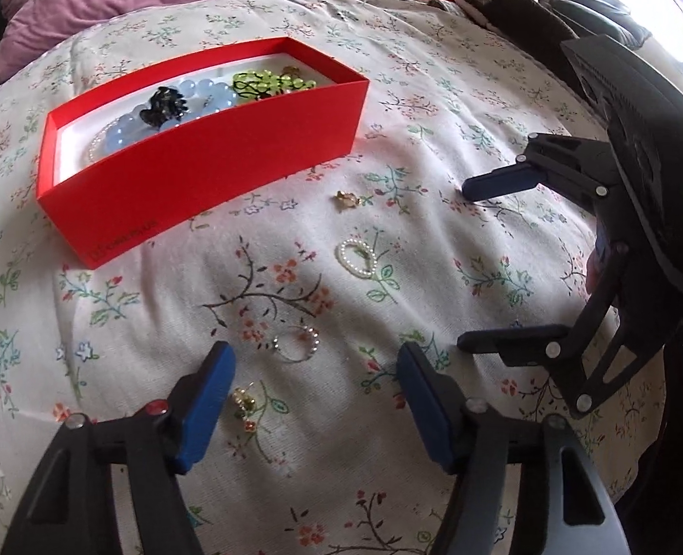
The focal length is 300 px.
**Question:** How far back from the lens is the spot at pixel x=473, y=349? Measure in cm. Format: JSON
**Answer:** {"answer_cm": 13.0}

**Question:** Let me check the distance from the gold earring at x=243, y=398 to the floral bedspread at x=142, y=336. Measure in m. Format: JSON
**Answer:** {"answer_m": 0.051}

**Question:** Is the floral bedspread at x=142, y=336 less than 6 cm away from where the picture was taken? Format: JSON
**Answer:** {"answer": false}

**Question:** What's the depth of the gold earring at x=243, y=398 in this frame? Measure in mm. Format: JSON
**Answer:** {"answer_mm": 106}

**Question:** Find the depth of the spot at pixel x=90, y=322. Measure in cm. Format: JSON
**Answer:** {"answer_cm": 9.8}

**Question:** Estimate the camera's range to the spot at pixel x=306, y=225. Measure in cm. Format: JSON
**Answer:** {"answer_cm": 14.7}

